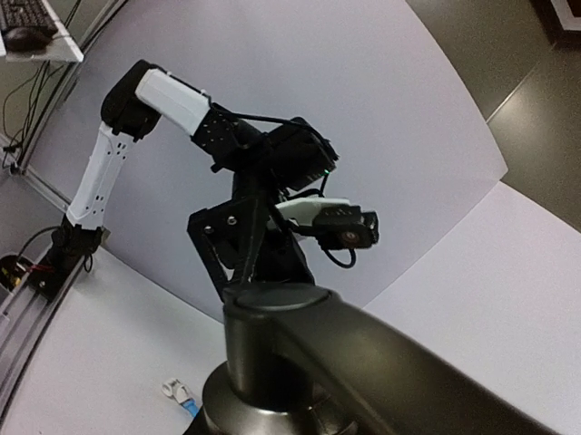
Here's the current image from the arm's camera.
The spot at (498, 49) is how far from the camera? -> 99.9 centimeters
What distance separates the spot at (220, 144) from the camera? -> 34.0 centimeters
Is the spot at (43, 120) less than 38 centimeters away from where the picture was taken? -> No
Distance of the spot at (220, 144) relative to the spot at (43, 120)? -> 57.2 centimeters
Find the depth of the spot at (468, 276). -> 75.0 centimeters
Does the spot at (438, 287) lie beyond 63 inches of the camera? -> No
